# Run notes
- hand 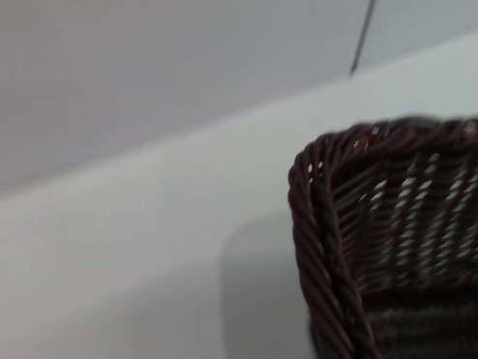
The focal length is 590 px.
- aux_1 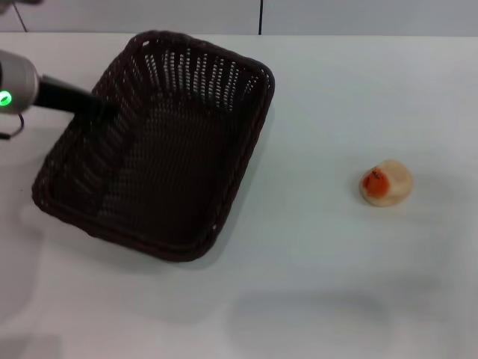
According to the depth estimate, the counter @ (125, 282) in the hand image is 0.362 metres from the camera.
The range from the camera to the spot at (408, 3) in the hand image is 0.437 metres.
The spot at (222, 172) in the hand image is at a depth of 0.417 metres.
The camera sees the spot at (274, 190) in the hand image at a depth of 0.408 metres.
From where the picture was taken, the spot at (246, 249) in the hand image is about 0.379 metres away.
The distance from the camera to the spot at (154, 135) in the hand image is 0.418 metres.
